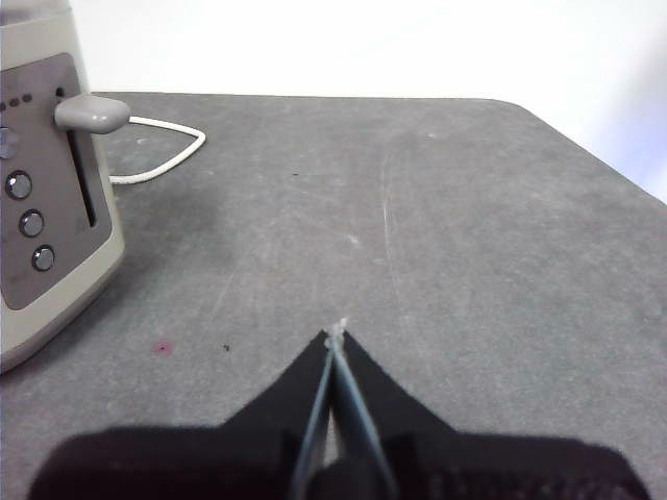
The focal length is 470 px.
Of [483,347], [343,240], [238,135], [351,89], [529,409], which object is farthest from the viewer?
[351,89]

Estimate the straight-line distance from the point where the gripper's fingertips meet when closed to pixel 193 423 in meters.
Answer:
0.147

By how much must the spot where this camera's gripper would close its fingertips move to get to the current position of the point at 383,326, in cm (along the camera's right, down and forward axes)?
(2.7, 2.6, 17.7)

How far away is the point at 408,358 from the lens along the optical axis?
0.288 metres

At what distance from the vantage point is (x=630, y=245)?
417 mm

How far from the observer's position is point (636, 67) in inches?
30.19

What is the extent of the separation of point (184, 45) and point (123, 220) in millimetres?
385

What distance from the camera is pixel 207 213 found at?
0.419 m

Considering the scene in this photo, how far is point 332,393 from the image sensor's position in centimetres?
11.5

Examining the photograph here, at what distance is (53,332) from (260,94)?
539mm

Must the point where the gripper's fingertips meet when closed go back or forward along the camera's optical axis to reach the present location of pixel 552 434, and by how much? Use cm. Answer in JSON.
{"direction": "forward", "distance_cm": 11.7}

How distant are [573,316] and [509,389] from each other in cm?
9.4

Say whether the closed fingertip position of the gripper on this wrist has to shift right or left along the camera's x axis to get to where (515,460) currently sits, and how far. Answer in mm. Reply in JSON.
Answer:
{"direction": "right", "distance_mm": 20}

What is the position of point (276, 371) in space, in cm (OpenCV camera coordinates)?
(-3.8, 7.2, 27.3)

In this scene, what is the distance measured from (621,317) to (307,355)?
30.6 centimetres

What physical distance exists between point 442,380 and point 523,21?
644mm

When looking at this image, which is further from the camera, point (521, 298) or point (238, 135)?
point (238, 135)

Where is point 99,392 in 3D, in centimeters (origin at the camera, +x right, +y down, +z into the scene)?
(-13.1, 7.7, 25.4)

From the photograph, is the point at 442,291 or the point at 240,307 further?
the point at 442,291

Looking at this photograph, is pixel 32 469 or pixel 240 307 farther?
pixel 240 307

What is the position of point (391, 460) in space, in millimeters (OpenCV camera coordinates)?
(7, 31, 68)

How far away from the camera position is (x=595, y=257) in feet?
1.302

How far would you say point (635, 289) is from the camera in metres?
0.363

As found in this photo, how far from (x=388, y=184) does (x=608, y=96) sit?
1.757ft

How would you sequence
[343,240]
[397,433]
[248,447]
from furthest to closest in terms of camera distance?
[343,240], [397,433], [248,447]

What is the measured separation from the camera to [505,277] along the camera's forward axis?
36.5cm

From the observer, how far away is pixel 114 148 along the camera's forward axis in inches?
20.50
